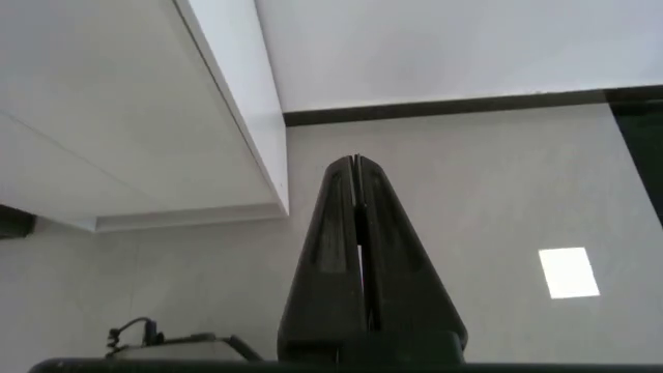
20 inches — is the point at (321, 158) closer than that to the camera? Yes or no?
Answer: No.
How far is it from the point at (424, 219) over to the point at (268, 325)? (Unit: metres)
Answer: I get 0.484 metres.
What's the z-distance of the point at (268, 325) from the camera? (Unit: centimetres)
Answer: That's 83.9 centimetres.
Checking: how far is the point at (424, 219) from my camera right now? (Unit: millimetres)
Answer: 905 millimetres or so.
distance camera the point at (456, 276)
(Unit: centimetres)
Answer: The camera is 86.2 centimetres from the point at (456, 276).
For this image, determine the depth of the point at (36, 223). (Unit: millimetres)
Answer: That's 918 millimetres.
